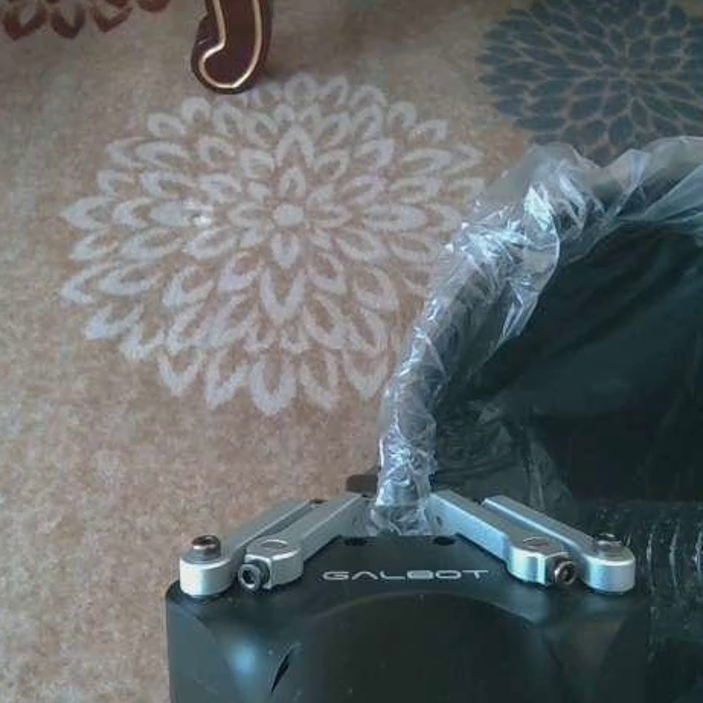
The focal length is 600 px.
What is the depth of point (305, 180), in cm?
64.3
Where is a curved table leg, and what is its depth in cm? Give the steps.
Location: (234, 34)
Opposite edges: (199, 27), (270, 36)
Apparent span = sqrt((270 - 199)^2 + (36 - 27)^2) = 72 px
True span ≈ 8.1 cm
Distance from the camera = focal length * true span / apparent span = 600 * 8.1 / 72 = 67.5 cm
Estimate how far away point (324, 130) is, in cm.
68.2
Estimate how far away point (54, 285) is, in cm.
56.7
